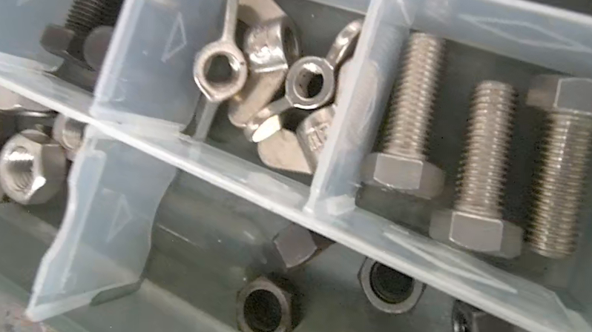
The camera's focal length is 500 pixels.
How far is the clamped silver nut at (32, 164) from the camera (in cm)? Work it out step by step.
Physical span ~ 2.7 cm
Opposite edges: (32, 130), (32, 204)
Span in pixels = 204 - 130 = 74 px
Depth = focal length * physical span / span in pixels = 500 * 2.7 / 74 = 18.2 cm
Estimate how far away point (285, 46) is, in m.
0.18
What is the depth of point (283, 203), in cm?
13.5
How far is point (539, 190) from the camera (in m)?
0.15
